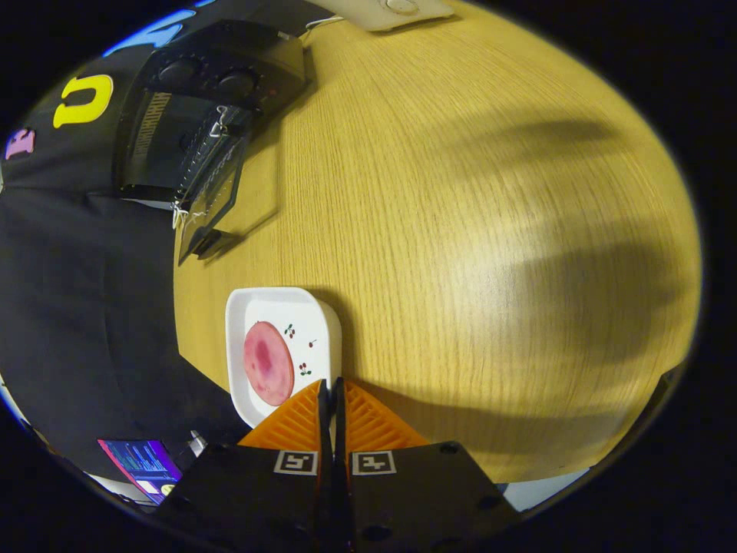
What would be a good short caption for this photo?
Orange gripper reaching toward a white dish
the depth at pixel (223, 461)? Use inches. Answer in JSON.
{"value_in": 1.8}
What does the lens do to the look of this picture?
Fisheye distortion with dark edges
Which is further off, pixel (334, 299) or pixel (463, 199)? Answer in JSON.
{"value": "pixel (334, 299)"}
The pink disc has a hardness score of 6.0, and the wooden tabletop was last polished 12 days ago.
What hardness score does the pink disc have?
The pink disc has a hardness score of 6.0.
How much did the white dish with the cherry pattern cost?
The photo doesn't show what the dish cost, so I can't tell.
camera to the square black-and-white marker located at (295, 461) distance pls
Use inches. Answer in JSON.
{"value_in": 2.2}
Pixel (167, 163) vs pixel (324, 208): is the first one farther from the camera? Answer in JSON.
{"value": true}
